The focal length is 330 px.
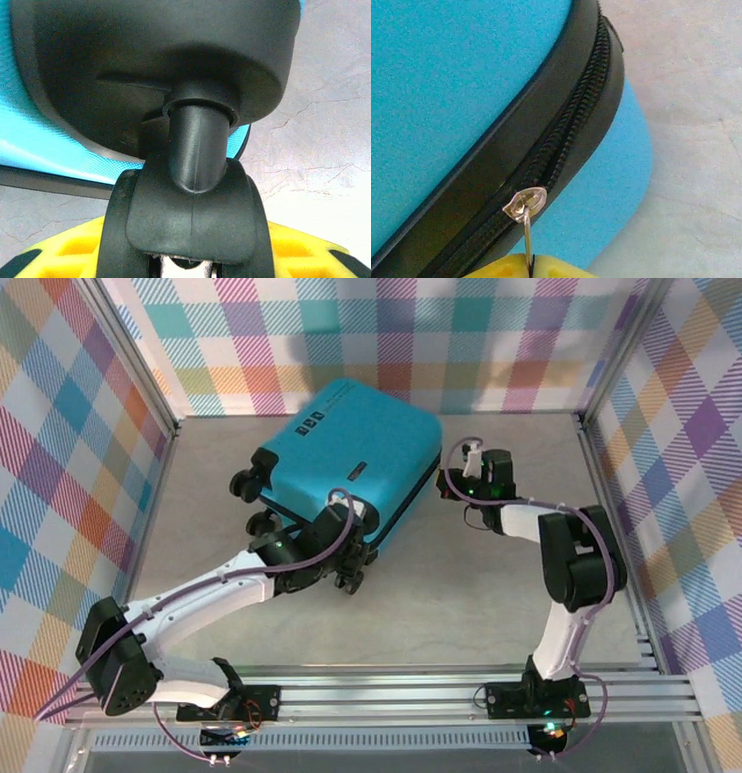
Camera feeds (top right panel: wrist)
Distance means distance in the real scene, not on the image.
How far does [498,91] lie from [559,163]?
1.05 inches

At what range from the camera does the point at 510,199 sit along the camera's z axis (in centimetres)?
8.9

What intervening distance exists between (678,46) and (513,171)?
0.172 meters

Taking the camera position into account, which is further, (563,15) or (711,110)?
(711,110)

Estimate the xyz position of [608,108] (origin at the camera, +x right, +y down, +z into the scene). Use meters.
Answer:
(0.016, -0.010, 0.107)

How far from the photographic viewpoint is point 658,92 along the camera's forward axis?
21.2cm

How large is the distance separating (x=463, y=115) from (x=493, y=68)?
0.045 feet

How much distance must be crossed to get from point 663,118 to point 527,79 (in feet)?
0.438

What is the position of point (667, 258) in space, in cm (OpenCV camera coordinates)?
(5.4, 5.9, 16.5)

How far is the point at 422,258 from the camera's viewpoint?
0.263 feet

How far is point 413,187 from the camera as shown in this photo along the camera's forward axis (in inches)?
3.01

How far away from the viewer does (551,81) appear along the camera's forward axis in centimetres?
9.1

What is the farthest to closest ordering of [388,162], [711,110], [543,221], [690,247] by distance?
1. [711,110]
2. [690,247]
3. [543,221]
4. [388,162]

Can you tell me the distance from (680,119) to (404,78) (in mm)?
162

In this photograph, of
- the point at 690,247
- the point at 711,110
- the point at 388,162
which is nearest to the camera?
the point at 388,162

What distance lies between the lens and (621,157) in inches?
5.59

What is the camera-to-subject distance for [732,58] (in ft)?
0.649

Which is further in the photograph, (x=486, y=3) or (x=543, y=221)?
(x=543, y=221)

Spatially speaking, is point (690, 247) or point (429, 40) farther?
point (690, 247)

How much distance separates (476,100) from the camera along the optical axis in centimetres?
8.1

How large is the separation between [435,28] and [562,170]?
51mm

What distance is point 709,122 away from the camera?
0.612 ft

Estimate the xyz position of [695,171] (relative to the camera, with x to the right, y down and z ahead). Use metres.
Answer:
(0.071, 0.017, 0.178)
